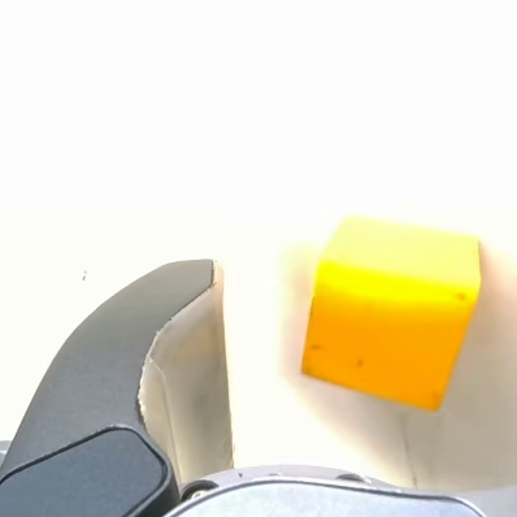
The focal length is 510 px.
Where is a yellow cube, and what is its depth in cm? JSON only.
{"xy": [398, 286], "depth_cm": 12.9}
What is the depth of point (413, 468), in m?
0.200
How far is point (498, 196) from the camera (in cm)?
14.7
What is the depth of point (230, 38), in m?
0.156
